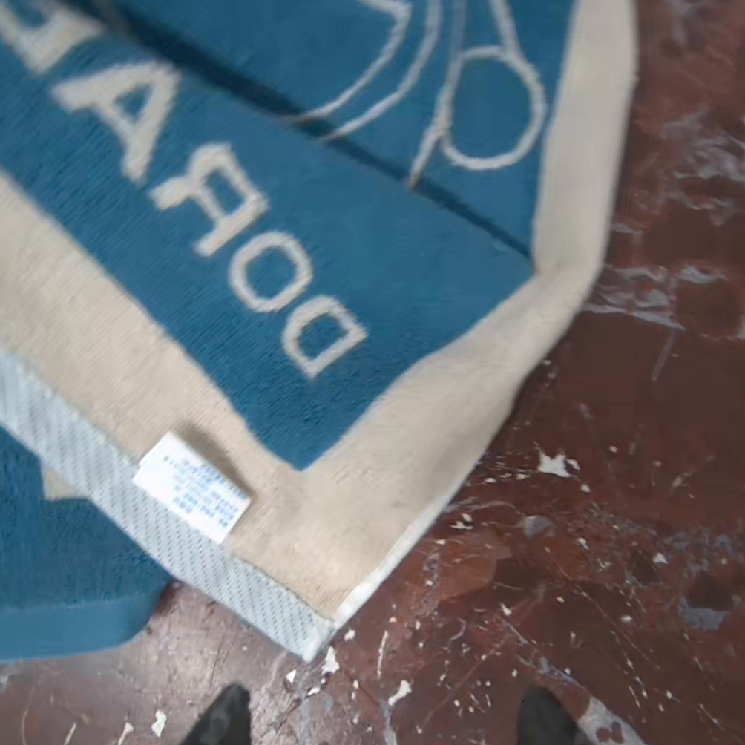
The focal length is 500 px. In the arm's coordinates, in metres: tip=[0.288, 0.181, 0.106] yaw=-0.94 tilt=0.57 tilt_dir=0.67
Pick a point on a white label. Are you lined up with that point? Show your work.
White label: pixel (176, 476)
Spot straight below the gripper: (380, 590)
Offset right in the picture ≈ -0.066 m
Offset up in the picture ≈ 0.041 m
Picture right, in the arm's axes = (cos(yaw), sin(yaw)) = (cos(-0.94), sin(-0.94)) = (0.590, -0.808)
Picture up, in the arm's axes = (-sin(yaw), cos(yaw)) = (0.808, 0.590)
Move = offset right · picture right + offset up · picture up = -0.066 · (0.590, -0.808) + 0.041 · (0.808, 0.590) = (-0.006, 0.078) m
Goal = tip + move = (0.288, 0.181) + (-0.006, 0.078) = (0.282, 0.259) m
Length of the move = √((-0.006)² + 0.078²) = 0.078 m
Lined up (within 0.02 m)? 0.078 ≥ 0.02, so no
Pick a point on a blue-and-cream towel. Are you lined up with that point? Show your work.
Blue-and-cream towel: pixel (225, 209)
Spot straight below the gripper: (380, 590)
Offset right in the picture ≈ -0.047 m
Offset up in the picture ≈ 0.116 m
Picture right, in the arm's axes = (cos(yaw), sin(yaw)) = (cos(-0.94), sin(-0.94)) = (0.590, -0.808)
Picture up, in the arm's axes = (-sin(yaw), cos(yaw)) = (0.808, 0.590)
Move = offset right · picture right + offset up · picture up = -0.047 · (0.590, -0.808) + 0.116 · (0.808, 0.590) = (0.066, 0.106) m
Goal = tip + move = (0.288, 0.181) + (0.066, 0.106) = (0.354, 0.287) m
Length of the move = √(0.066² + 0.106²) = 0.125 m
Lined up (within 0.02 m)? 0.125 ≥ 0.02, so no
